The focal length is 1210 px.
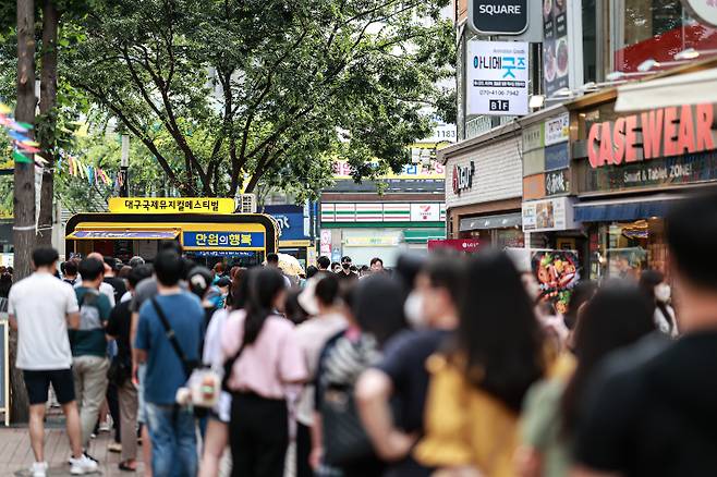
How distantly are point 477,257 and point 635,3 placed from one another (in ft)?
49.0

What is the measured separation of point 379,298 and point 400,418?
2.69 ft

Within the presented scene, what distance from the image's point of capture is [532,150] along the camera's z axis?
21.7 m

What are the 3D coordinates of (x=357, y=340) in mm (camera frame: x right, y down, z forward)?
(-3, 487, 5785)

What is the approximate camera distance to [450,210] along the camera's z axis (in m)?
29.0

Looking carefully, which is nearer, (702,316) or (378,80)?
(702,316)

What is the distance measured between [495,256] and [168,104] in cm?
2650

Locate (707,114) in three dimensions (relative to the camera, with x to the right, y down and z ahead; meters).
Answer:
(4.31, -1.53, 14.95)

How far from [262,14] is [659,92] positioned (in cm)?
1952

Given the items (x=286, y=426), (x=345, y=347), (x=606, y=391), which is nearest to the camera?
(x=606, y=391)

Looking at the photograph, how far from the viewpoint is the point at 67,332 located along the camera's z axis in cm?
999

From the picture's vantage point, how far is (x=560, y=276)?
1480 cm

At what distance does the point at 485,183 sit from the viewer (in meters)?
25.4

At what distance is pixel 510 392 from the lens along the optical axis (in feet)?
13.6

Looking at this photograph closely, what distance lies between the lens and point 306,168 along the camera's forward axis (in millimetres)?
32094

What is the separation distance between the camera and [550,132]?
2045 centimetres

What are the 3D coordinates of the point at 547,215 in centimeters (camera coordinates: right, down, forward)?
(319, -40, 2042)

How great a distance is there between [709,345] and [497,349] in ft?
3.93

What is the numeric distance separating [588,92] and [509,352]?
50.5 ft

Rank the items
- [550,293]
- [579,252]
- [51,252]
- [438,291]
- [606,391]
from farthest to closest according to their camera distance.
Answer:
[579,252], [550,293], [51,252], [438,291], [606,391]

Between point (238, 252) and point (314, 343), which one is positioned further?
point (238, 252)

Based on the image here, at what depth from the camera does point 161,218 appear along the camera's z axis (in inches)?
883

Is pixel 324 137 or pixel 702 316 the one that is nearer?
pixel 702 316
